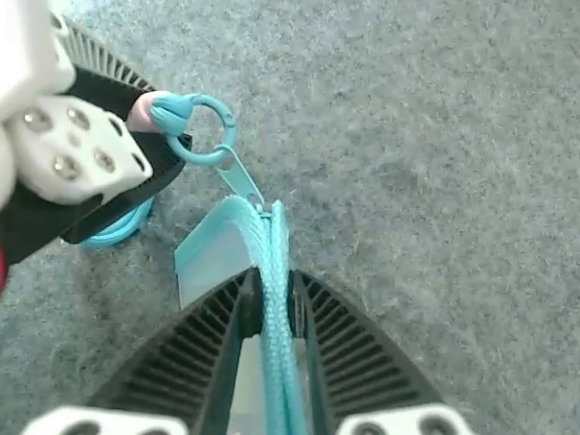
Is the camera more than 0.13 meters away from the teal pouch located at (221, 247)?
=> yep
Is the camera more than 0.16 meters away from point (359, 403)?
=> nope
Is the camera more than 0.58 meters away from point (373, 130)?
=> nope
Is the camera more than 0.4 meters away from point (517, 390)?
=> nope
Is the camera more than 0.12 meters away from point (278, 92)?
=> yep
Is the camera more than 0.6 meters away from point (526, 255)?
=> nope
